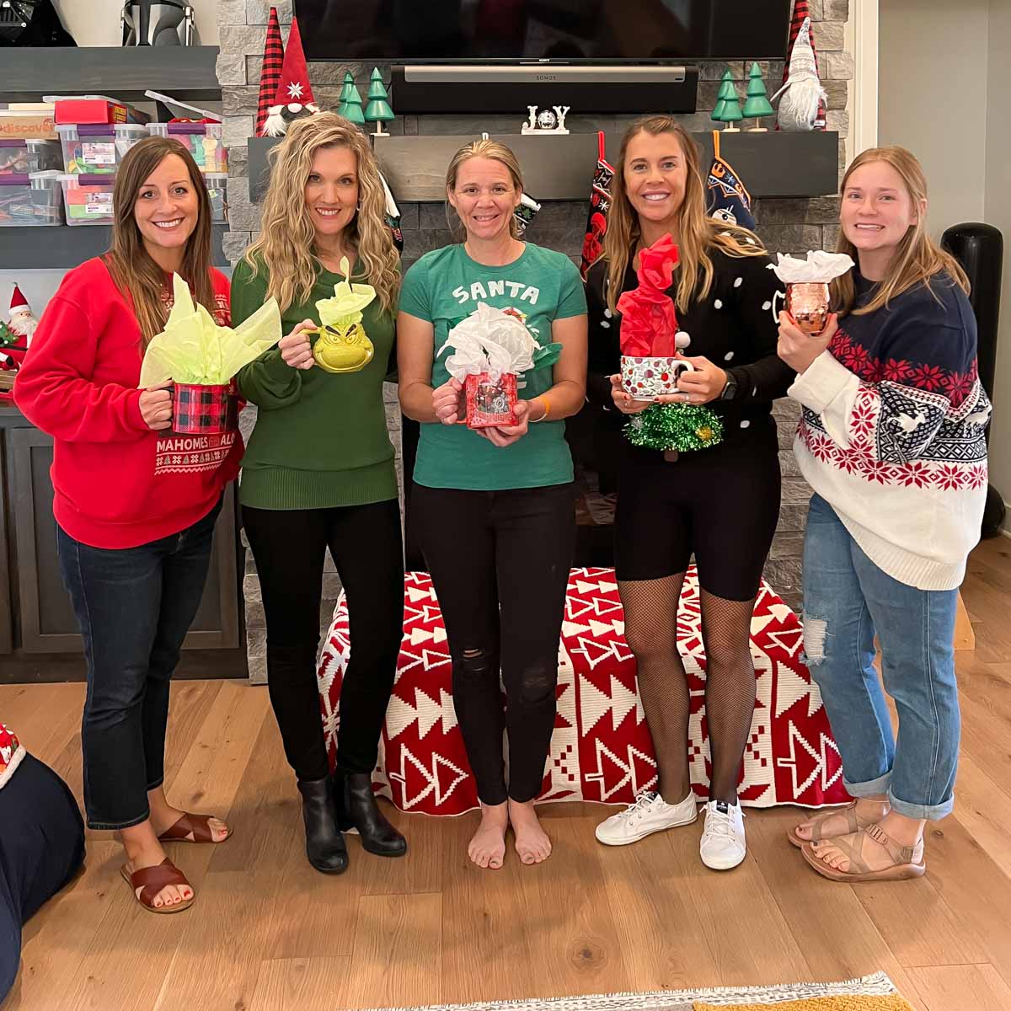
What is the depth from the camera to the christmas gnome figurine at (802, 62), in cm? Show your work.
Edge pixels: (794, 0), (808, 130)
Real size across the view ≈ 37.5 cm
Apparent size = √((808 - 794)² + (130 - 0)²) = 131 px
Focal length ≈ 1050 px
Distance from the camera = focal length · real size / apparent size = 1050 · 37.5 / 131 = 300.6 cm
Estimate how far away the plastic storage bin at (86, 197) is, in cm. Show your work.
Edge pixels: (63, 200), (112, 200)
Real size across the view ≈ 15.5 cm
Apparent size = 112 - 63 = 49 px
Distance from the camera = focal length · real size / apparent size = 1050 · 15.5 / 49 = 332.1 cm
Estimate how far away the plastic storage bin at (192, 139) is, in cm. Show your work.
Edge pixels: (147, 128), (221, 128)
Real size across the view ≈ 23.0 cm
Apparent size = 221 - 147 = 74 px
Distance from the camera = focal length · real size / apparent size = 1050 · 23.0 / 74 = 326.4 cm
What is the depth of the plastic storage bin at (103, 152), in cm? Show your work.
Edge pixels: (59, 138), (149, 135)
Real size across the view ≈ 27.6 cm
Apparent size = √((149 - 59)² + (138 - 135)²) = 90 px
Distance from the camera = focal length · real size / apparent size = 1050 · 27.6 / 90 = 322.0 cm
